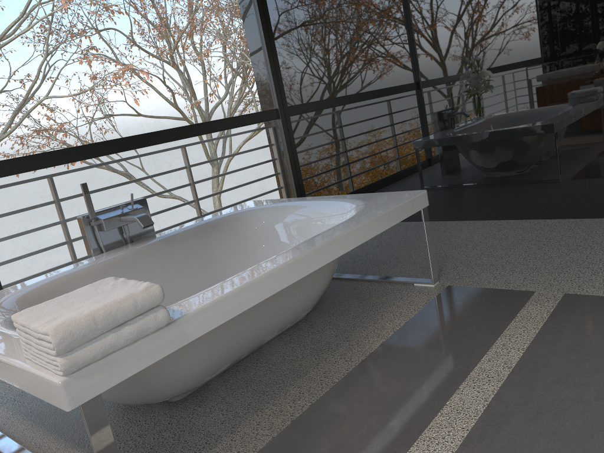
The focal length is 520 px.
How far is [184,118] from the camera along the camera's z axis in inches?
670

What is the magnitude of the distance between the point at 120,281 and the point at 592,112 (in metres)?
2.90

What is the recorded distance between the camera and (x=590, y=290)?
2320 millimetres

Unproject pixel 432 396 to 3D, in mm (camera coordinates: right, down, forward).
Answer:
(441, 593, 1774)

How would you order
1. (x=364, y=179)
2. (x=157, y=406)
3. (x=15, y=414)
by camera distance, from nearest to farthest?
(x=157, y=406) < (x=15, y=414) < (x=364, y=179)

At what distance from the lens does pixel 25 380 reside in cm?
142

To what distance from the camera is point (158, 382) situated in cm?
188

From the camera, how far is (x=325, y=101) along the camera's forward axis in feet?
14.3

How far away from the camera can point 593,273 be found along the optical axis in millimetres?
2489

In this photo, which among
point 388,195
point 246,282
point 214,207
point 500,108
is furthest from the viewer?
point 214,207

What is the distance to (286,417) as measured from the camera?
1822 millimetres

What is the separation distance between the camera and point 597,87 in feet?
10.1

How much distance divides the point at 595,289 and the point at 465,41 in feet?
6.32

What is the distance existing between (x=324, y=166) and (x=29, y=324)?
3.40 meters

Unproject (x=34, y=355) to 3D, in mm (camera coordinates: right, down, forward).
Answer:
(-718, 362, 1404)

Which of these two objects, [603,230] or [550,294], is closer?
[550,294]

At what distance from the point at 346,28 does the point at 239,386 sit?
295cm

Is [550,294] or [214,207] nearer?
[550,294]

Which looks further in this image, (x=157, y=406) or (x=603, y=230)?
(x=603, y=230)

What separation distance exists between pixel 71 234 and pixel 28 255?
4.90 feet

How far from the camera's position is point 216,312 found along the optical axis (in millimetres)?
1629

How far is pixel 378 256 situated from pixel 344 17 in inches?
74.7

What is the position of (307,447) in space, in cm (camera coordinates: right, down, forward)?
(2, 71, 164)
